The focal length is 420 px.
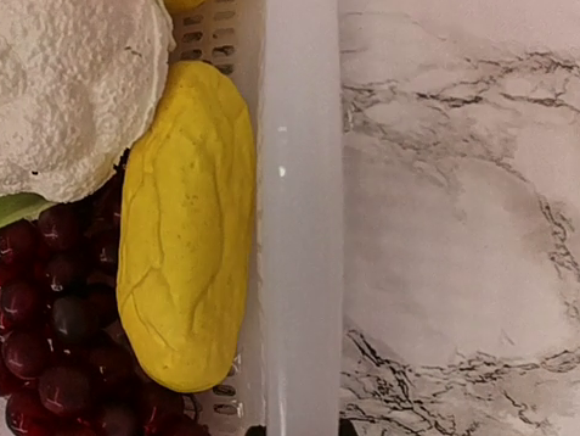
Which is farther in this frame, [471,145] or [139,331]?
[471,145]

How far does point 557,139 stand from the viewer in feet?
0.541

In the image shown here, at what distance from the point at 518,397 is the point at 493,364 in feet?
0.077

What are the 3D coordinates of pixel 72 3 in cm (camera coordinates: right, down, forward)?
(-5.9, -5.9, 9.4)

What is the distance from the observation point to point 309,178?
0.242 feet

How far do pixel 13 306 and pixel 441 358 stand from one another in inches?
7.15

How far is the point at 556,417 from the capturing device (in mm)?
161

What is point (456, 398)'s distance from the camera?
6.62 inches

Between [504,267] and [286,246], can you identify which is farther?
[504,267]

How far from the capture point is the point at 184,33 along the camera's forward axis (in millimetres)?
164

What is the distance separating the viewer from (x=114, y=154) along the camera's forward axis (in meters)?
0.124

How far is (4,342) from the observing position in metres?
0.134

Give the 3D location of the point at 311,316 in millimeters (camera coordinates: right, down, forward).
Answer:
(4, 17, 72)

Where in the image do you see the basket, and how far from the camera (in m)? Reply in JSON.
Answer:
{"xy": [298, 185], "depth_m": 0.074}

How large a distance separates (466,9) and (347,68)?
6.8 cm

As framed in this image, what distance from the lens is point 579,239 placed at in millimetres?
162

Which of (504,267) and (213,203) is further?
(504,267)

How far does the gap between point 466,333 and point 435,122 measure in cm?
9.3
